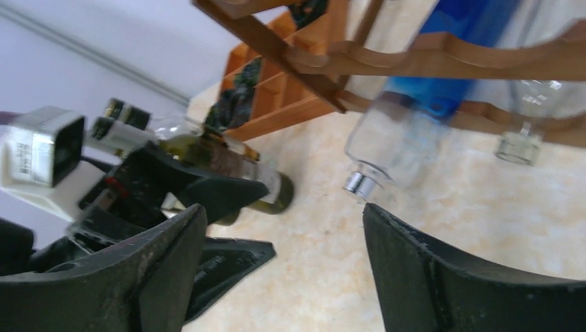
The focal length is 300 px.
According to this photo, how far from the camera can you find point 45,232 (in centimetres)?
74.1

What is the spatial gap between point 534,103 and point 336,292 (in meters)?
0.291

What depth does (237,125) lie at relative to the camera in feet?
1.961

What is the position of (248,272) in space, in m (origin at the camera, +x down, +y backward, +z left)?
(0.072, -0.206, 0.031)

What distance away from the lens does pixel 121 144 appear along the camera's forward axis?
1.133ft

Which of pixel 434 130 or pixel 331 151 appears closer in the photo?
pixel 434 130

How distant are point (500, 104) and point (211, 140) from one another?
0.366 m

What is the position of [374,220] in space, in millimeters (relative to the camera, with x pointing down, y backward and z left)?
(22, -125, -34)

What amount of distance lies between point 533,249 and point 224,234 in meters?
0.494

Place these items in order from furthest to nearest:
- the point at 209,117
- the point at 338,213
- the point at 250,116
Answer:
the point at 209,117 > the point at 250,116 > the point at 338,213

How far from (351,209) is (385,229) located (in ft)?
0.978

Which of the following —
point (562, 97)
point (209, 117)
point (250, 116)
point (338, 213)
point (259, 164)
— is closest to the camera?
point (562, 97)

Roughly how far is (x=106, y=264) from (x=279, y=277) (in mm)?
414

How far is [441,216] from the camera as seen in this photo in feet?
1.049

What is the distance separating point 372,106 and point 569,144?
173mm

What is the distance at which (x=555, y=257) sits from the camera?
24.5 cm

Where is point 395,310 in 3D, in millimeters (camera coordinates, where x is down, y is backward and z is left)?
(49, -102, -35)

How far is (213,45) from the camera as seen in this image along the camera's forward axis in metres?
0.775

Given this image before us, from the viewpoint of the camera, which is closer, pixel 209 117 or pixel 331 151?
pixel 331 151

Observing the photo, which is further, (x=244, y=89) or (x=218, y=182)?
(x=244, y=89)

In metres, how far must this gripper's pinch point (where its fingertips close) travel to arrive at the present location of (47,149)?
0.149

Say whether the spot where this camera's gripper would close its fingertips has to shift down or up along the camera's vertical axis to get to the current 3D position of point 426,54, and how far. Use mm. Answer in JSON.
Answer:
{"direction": "up", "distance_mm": 106}

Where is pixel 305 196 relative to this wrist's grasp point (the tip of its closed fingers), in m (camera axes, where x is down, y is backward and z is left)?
(0.024, -0.328, -0.024)

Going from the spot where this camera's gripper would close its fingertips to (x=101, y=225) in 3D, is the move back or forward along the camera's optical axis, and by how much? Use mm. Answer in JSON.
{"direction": "forward", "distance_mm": 22}

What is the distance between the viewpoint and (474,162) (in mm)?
314

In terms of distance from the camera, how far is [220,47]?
77.9cm

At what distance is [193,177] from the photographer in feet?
0.892
